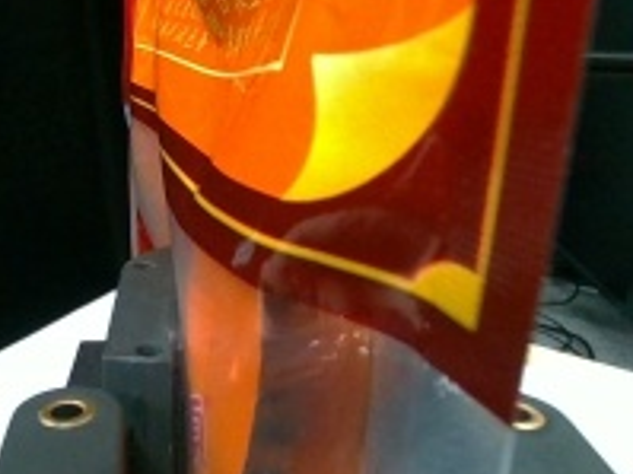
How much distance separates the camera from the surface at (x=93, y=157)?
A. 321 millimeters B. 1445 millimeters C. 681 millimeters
B. 1445 millimeters
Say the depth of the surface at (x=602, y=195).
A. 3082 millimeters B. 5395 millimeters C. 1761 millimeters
C. 1761 millimeters
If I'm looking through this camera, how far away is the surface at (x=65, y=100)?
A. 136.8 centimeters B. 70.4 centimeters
A. 136.8 centimeters
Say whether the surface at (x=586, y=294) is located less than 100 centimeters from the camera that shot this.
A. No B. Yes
A. No
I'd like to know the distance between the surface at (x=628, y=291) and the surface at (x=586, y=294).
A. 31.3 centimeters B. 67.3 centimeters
A. 31.3 centimeters
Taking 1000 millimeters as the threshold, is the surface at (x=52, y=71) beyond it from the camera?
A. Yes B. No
A. Yes
